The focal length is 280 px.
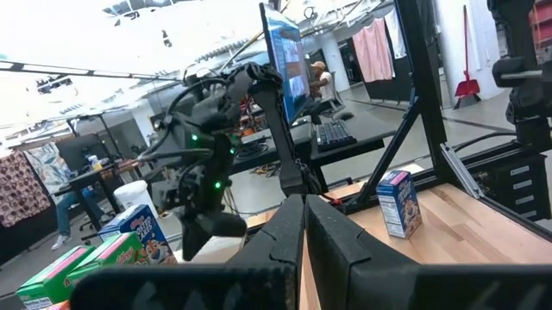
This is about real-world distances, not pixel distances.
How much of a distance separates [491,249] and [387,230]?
0.587 feet

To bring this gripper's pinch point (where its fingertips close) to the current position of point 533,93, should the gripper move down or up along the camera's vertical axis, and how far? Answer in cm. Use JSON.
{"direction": "up", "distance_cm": 16.4}

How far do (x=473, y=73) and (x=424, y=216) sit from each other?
4.14m

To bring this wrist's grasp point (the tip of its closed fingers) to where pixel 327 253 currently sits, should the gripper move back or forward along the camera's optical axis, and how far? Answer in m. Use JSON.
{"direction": "back", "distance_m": 0.036}

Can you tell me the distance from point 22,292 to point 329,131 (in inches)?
47.55

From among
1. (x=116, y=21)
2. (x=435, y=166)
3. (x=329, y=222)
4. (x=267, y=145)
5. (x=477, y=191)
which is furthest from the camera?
(x=116, y=21)

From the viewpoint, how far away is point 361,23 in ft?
16.16

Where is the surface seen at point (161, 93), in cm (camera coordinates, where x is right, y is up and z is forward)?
(-218.5, 120.4, 520.7)

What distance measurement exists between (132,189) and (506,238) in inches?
165.13

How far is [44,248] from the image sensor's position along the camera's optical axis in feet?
14.87

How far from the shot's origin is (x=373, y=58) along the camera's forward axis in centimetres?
467.5

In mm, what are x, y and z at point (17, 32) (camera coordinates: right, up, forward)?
(-3202, 1542, 3404)

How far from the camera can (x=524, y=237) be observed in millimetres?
468

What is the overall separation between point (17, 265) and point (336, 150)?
536.4 centimetres

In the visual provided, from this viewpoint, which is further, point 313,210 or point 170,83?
point 170,83

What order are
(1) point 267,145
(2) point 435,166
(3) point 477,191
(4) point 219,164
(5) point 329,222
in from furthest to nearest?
(1) point 267,145 → (2) point 435,166 → (3) point 477,191 → (4) point 219,164 → (5) point 329,222

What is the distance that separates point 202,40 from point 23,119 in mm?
3253

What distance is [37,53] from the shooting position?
3.69 m

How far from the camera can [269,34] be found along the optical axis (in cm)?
96.0

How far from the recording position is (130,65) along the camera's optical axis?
16.133 ft

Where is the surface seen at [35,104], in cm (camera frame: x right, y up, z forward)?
(-407.9, 89.3, 464.3)

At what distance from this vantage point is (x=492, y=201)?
0.58 metres

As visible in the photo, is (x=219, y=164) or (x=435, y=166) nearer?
(x=219, y=164)

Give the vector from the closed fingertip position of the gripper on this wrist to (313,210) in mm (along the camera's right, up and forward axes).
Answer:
(1, 2, -20)

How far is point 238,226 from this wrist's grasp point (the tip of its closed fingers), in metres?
0.33

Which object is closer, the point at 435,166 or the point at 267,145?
the point at 435,166

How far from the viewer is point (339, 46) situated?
4988mm
